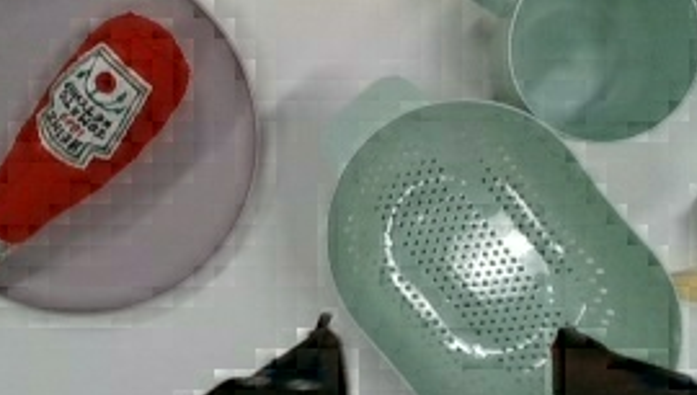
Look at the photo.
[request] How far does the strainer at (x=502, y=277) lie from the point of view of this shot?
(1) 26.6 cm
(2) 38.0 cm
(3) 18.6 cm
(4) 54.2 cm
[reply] 4
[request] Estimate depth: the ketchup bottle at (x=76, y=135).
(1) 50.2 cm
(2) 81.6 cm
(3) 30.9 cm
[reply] 1
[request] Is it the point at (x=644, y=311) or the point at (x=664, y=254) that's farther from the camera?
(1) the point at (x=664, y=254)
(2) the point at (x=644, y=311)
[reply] 1
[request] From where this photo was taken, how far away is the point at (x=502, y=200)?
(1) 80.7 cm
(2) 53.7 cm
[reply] 2
